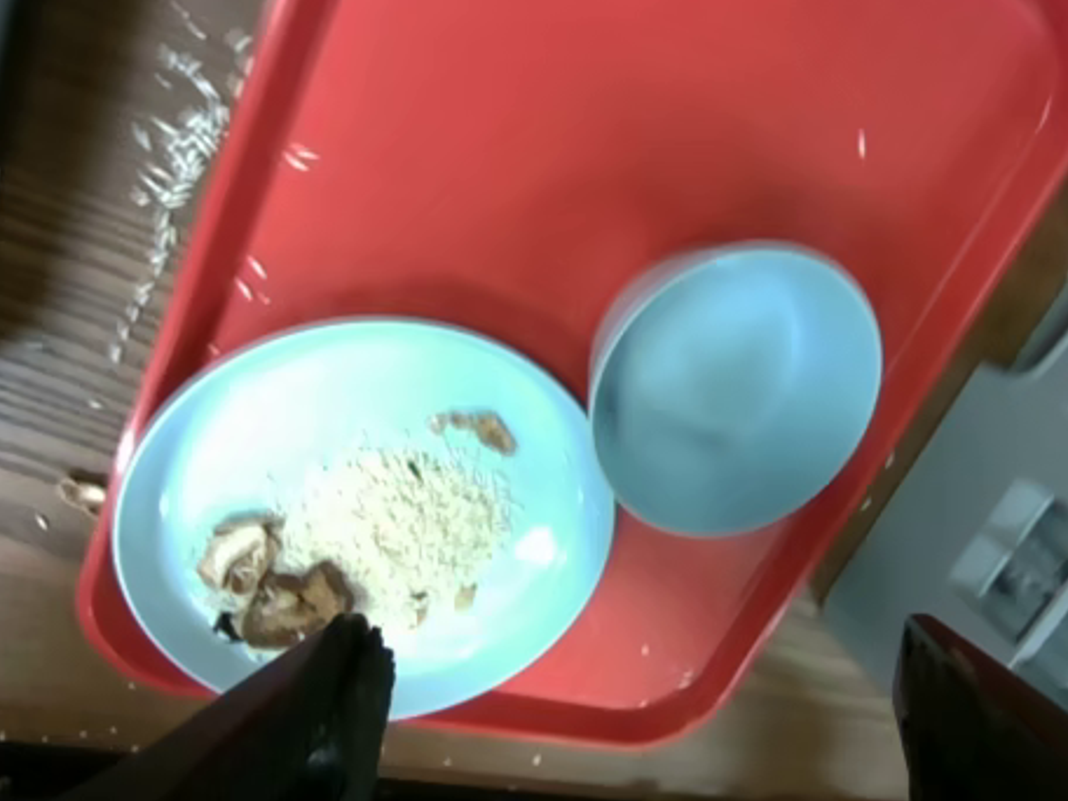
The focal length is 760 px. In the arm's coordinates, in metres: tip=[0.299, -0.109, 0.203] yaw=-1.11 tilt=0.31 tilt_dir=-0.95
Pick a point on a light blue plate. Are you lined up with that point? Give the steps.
Light blue plate: at (343, 385)
Where the gripper would land: (469, 254)
Offset right in the picture ≈ -0.051 m
Offset up in the picture ≈ -0.046 m
Picture right, in the arm's axes = (cos(yaw), sin(yaw)) = (cos(-1.11), sin(-1.11)) = (0.445, -0.896)
Picture up, in the arm's axes = (-sin(yaw), cos(yaw)) = (0.896, 0.445)
Move = offset right * picture right + offset up * picture up = -0.051 * (0.445, -0.896) + (-0.046) * (0.896, 0.445) = (-0.064, 0.025) m
Goal = tip + move = (0.299, -0.109) + (-0.064, 0.025) = (0.235, -0.084) m
Distance to move = sqrt((-0.064)^2 + 0.025^2) = 0.069 m
Lined up (within 0.02 m)? 0.069 >= 0.02, so no
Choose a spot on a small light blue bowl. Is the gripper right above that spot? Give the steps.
Small light blue bowl: at (738, 345)
Where the gripper would land: (469, 254)
Offset right in the picture ≈ 0.111 m
Offset up in the picture ≈ -0.047 m
Picture right, in the arm's axes = (cos(yaw), sin(yaw)) = (cos(-1.11), sin(-1.11)) = (0.445, -0.896)
Picture up, in the arm's axes = (-sin(yaw), cos(yaw)) = (0.896, 0.445)
Move = offset right * picture right + offset up * picture up = 0.111 * (0.445, -0.896) + (-0.047) * (0.896, 0.445) = (0.007, -0.120) m
Goal = tip + move = (0.299, -0.109) + (0.007, -0.120) = (0.306, -0.229) m
Distance to move = sqrt(0.007^2 + (-0.120)^2) = 0.120 m
Lined up (within 0.02 m)? 0.120 >= 0.02, so no
